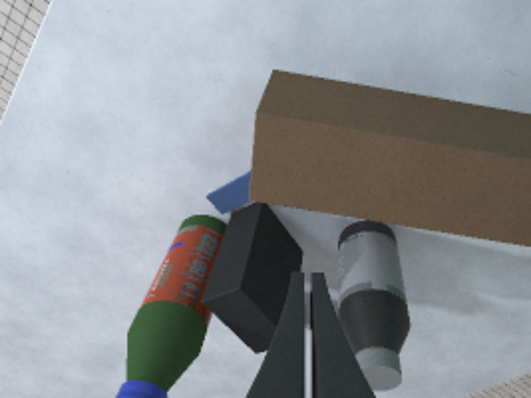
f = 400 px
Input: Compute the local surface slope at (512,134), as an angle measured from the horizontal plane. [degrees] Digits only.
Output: 90
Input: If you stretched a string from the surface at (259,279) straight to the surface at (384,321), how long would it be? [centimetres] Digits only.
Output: 9.0
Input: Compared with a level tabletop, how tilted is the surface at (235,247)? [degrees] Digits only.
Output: 90
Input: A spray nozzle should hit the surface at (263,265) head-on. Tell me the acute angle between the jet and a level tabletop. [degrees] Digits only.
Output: 0
